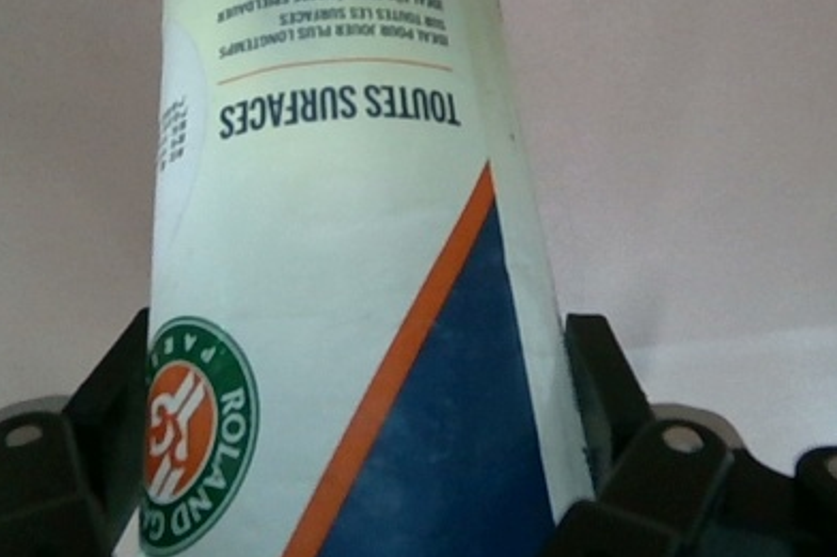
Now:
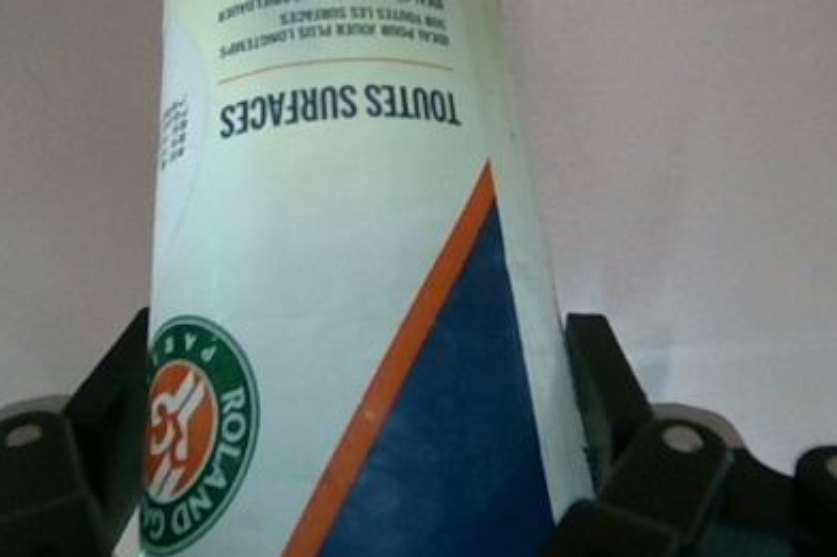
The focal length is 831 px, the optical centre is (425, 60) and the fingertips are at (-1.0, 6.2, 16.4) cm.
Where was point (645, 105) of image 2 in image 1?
[651, 99]
